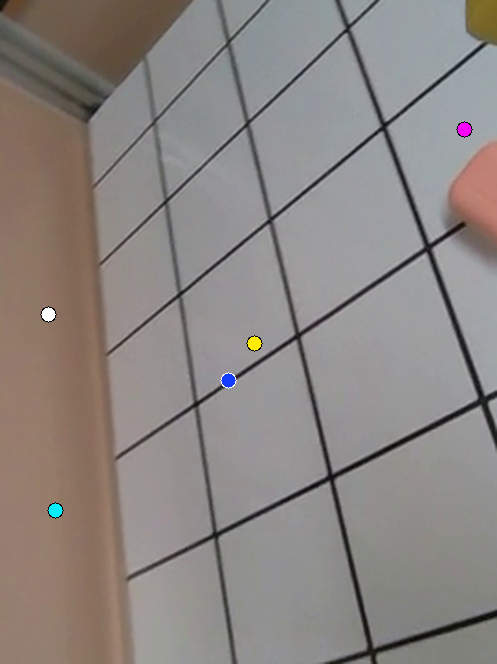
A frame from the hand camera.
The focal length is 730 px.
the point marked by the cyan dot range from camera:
21.5 inches
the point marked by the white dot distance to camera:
25.7 inches
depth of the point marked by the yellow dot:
19.7 inches
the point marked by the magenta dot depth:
16.9 inches
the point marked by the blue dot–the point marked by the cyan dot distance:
6.9 inches
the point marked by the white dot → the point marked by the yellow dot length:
9.4 inches
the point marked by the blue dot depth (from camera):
20.0 inches
